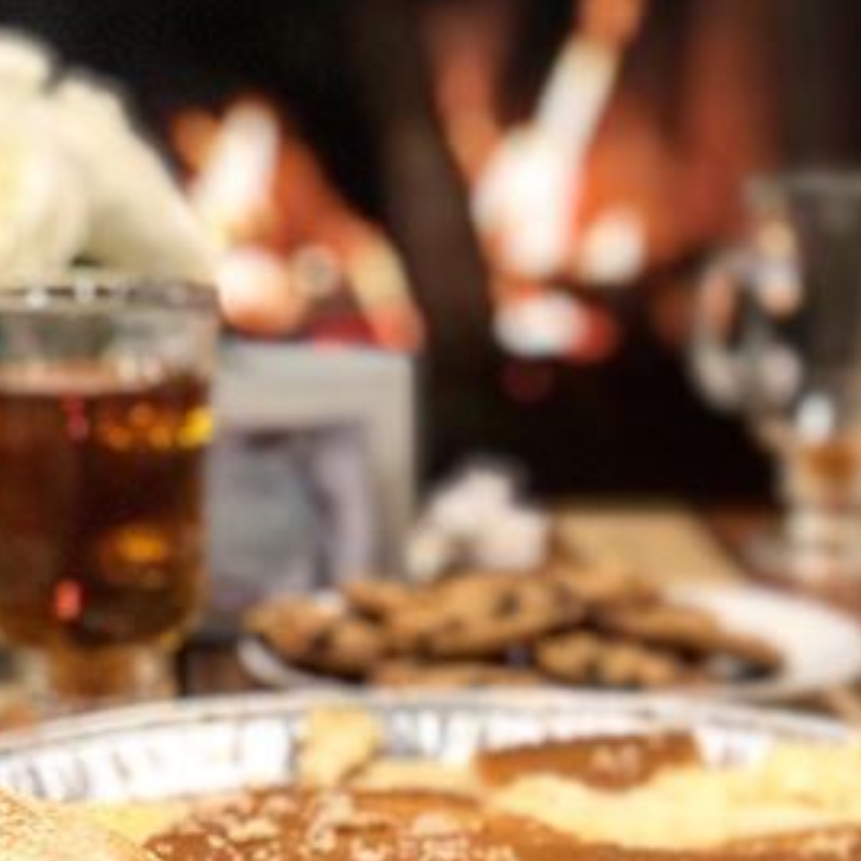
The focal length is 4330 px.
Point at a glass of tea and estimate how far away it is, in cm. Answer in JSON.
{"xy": [91, 470], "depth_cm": 135.1}
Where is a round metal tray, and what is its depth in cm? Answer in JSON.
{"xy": [467, 730], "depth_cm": 127.0}
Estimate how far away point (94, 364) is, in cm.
134.4
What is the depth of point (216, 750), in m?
1.227
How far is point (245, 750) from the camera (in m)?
1.231
